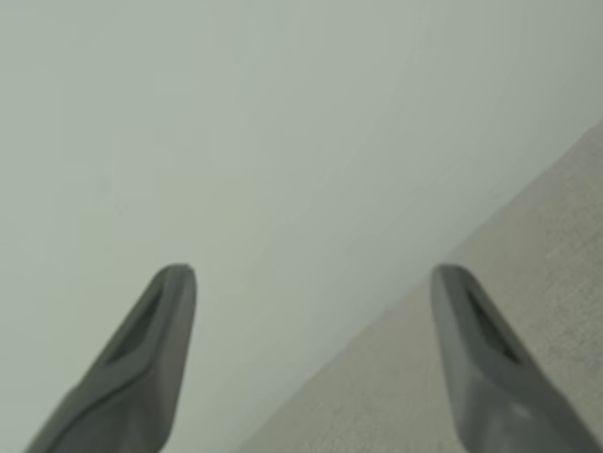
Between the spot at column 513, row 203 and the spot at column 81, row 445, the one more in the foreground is the spot at column 81, row 445.
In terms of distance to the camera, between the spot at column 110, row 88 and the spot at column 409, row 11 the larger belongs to the spot at column 110, row 88.
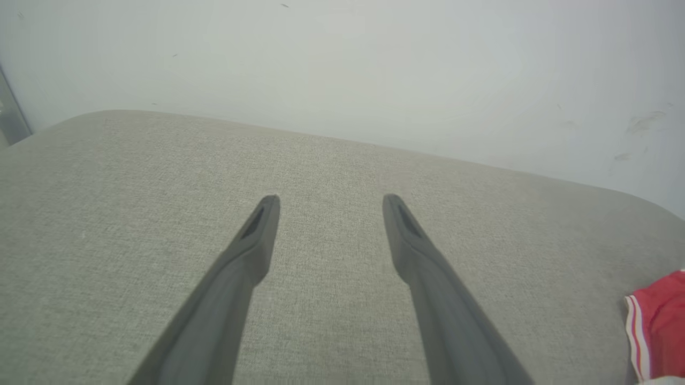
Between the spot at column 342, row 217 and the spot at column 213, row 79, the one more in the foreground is the spot at column 342, row 217.
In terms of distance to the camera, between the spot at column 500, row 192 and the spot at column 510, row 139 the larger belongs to the spot at column 510, row 139.
